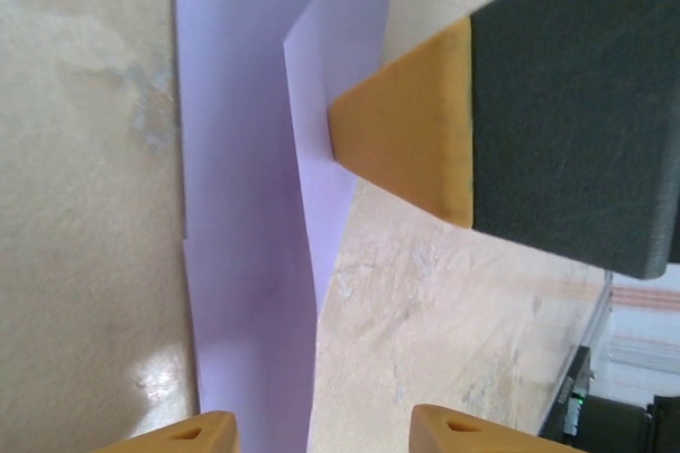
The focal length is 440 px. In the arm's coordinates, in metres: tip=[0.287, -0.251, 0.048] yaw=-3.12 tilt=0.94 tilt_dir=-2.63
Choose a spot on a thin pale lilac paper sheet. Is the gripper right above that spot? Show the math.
Thin pale lilac paper sheet: pixel (265, 66)
Going straight down, the gripper lands at: (222, 390)
Offset right in the picture ≈ 0.013 m
Offset up in the picture ≈ 0.087 m
Picture right, in the arm's axes = (cos(yaw), sin(yaw)) = (cos(-3.12), sin(-3.12)) = (-1.000, -0.022)
Picture up, in the arm's axes = (-sin(yaw), cos(yaw)) = (0.022, -1.000)
Move = offset right * picture right + offset up * picture up = 0.013 * (-1.000, -0.022) + 0.087 * (0.022, -1.000) = (-0.011, -0.087) m
Goal = tip + move = (0.287, -0.251) + (-0.011, -0.087) = (0.276, -0.338) m
Length of the move = sqrt((-0.011)^2 + (-0.087)^2) = 0.088 m
Lined up (within 0.02 m)? 0.088 >= 0.02, so no
